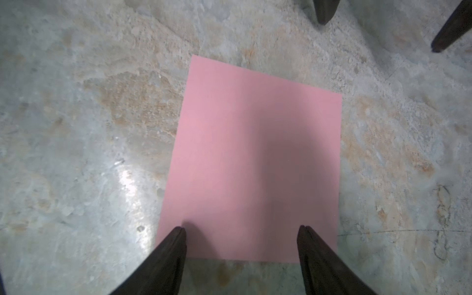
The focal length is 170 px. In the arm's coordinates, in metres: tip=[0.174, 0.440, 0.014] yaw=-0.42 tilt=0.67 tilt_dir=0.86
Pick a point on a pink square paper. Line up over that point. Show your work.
Pink square paper: at (255, 153)
Going straight down, the gripper lands at: (237, 232)
Offset right in the picture ≈ 0.012 m
Offset up in the picture ≈ 0.048 m
Picture right, in the arm's axes = (cos(yaw), sin(yaw)) = (cos(-0.42), sin(-0.42)) = (0.913, -0.408)
Picture up, in the arm's axes = (-sin(yaw), cos(yaw)) = (0.408, 0.913)
Move = offset right * picture right + offset up * picture up = 0.012 * (0.913, -0.408) + 0.048 * (0.408, 0.913) = (0.031, 0.039) m
New position = tip + move = (0.174, 0.440) + (0.031, 0.039) = (0.205, 0.479) m
Length of the move = sqrt(0.031^2 + 0.039^2) = 0.050 m
Lined up already (within 0.02 m)? 0.050 >= 0.02, so no
